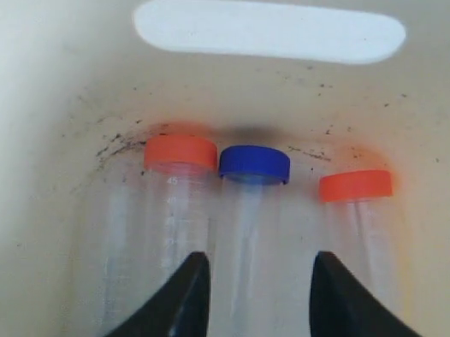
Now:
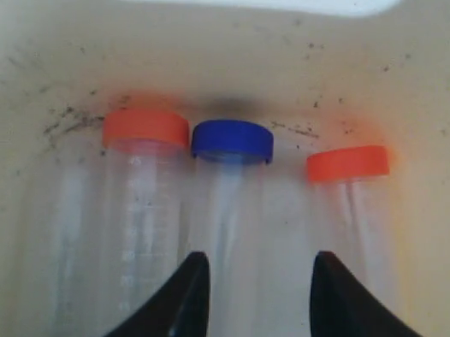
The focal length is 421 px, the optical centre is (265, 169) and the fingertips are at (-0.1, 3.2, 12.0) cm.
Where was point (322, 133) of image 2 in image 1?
[334, 156]
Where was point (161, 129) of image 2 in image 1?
[193, 153]
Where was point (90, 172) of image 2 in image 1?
[132, 190]
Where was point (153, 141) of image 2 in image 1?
[186, 164]
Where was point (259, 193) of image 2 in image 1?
[277, 211]
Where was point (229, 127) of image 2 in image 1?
[251, 151]
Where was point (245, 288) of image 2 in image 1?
[264, 296]
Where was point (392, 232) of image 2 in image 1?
[395, 246]
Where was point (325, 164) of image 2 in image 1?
[335, 186]
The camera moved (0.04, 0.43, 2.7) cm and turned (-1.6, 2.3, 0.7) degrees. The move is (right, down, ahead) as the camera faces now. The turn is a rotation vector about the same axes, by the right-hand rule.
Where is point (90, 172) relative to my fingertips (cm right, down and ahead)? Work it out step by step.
In image 1: (132, 190)
Lens distortion: small
With the camera's turn undone = (132, 190) rotated by (1.6, -2.3, -0.7) degrees = (114, 180)
Shift in x = 114 - 90 = 24 px
Pixels from centre = 114 - 265 = -151 px
Depth = (focal length × move right - pixels from centre × move ahead) / shift = (421 × 0.04 - (-151) × 2.7) / 24 = (16.84 - (-407.7)) / 24 = 424.54 / 24 = 17.7 cm
Right of the camera = (x - centre x) × depth / focal length = (90 - 265) × 17.7 / 421 = -7.4 cm
Down from the camera = (y - centre y) × depth / focal length = (172 - 169) × 17.7 / 421 = 0.1 cm
From the fingertips = (right, down, depth) - fingertips = (-7.4, 0.1, 17.7) - (-0.1, 3.2, 12.0) = (-7.3, -3.1, 5.7) cm
Would the fingertips close on that exact spot? no
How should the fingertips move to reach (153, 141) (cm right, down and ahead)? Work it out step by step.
In image 1: (186, 164)
Lens distortion: small
With the camera's turn undone = (186, 164) rotated by (1.6, -2.3, -0.7) degrees = (168, 153)
Shift in x = 168 - 153 = 15 px
Pixels from centre = 168 - 265 = -97 px
Depth = (focal length × move right - pixels from centre × move ahead) / shift = (421 × 0.04 - (-97) × 2.7) / 15 = (16.84 - (-261.9)) / 15 = 278.74 / 15 = 18.6 cm
Right of the camera = (x - centre x) × depth / focal length = (153 - 265) × 18.6 / 421 = -4.9 cm
Down from the camera = (y - centre y) × depth / focal length = (141 - 169) × 18.6 / 421 = -1.2 cm
From the fingertips = (right, down, depth) - fingertips = (-4.9, -1.2, 18.6) - (-0.1, 3.2, 12.0) = (-4.8, -4.4, 6.6) cm
Would the fingertips close on that exact spot? no
